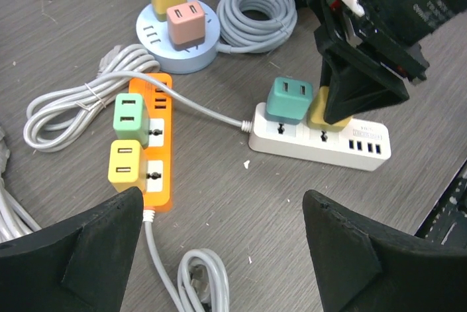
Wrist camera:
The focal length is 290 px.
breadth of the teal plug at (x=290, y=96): 4 cm
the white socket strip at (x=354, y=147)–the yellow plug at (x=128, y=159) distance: 24 cm
